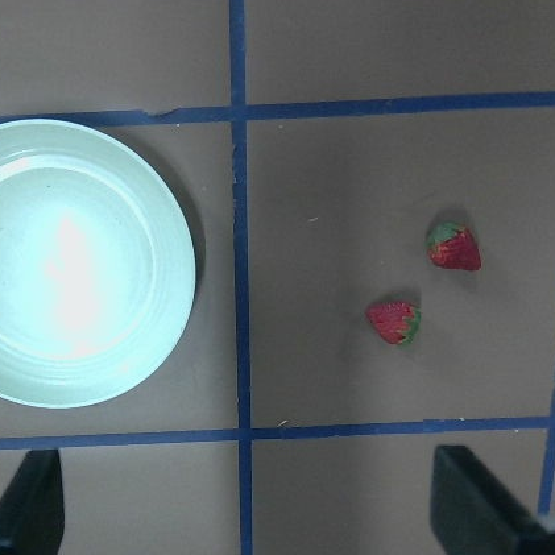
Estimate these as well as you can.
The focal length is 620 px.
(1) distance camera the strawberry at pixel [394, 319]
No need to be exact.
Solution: Estimated at 17 in.
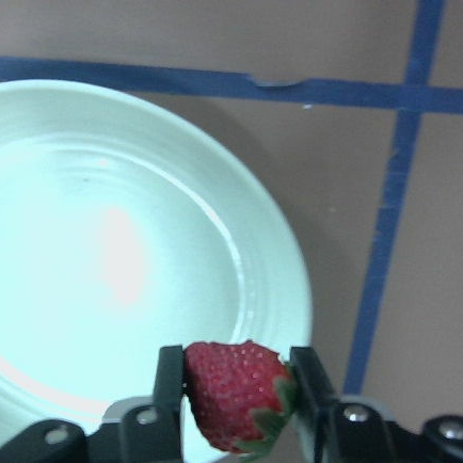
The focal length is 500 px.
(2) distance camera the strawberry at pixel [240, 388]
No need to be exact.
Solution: Estimated at 5 in.
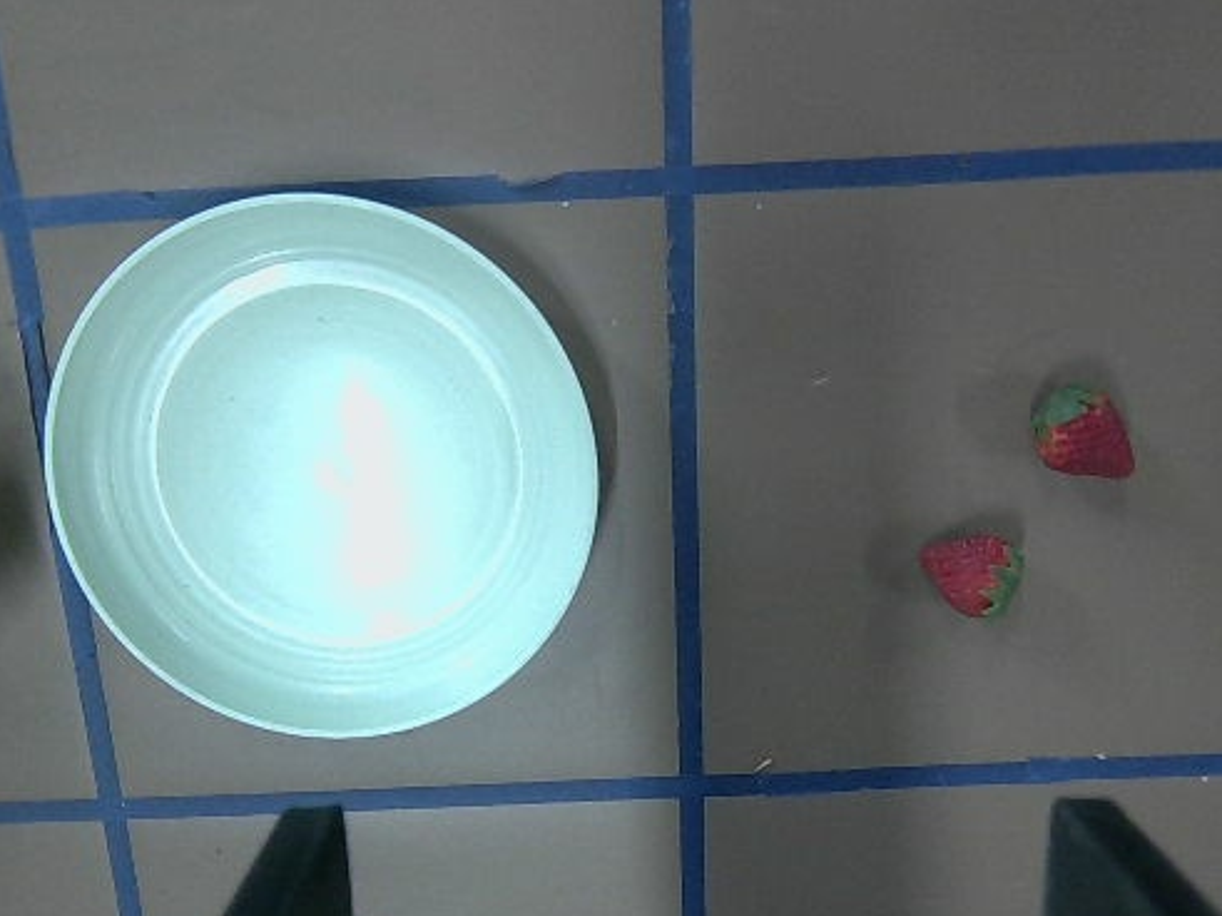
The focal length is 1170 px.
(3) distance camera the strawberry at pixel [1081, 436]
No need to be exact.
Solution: Estimated at 16 in.
